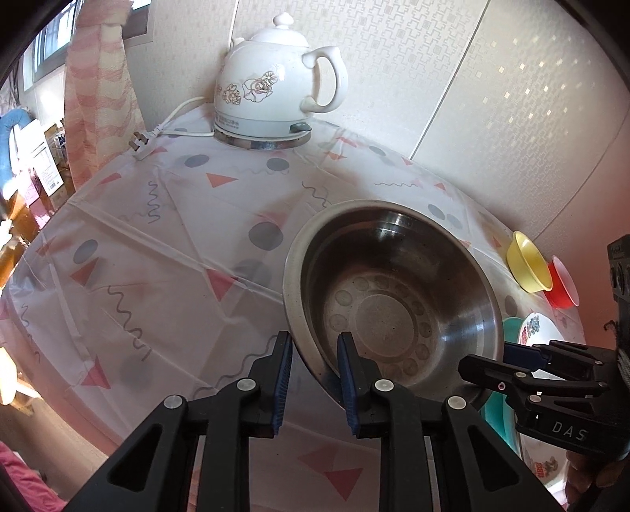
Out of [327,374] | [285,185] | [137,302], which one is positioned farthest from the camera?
[285,185]

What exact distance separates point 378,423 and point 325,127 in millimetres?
436

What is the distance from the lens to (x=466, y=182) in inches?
15.38

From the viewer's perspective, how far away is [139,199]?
7.78 inches

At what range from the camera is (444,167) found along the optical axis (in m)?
0.387

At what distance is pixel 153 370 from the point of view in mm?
126

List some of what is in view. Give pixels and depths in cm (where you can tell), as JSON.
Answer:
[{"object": "white ceramic kettle", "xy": [272, 91], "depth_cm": 22.2}, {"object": "large steel basin", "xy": [394, 307], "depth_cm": 19.9}, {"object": "red bowl", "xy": [565, 284]}]

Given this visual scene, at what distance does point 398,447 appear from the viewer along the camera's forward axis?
0.050 metres

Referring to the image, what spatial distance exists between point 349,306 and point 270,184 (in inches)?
6.19

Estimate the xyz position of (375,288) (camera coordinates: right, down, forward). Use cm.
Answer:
(5.4, 1.1, 20.4)

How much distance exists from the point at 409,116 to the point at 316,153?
0.655ft

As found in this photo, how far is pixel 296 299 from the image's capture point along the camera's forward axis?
0.124m

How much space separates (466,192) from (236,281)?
1.546 feet

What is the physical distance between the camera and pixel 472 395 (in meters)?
0.121

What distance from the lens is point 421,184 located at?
1.133 feet

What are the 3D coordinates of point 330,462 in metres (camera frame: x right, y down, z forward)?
(0.011, 0.122, 0.123)

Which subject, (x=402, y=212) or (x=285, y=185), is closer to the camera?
(x=402, y=212)

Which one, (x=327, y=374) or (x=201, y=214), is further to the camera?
(x=201, y=214)
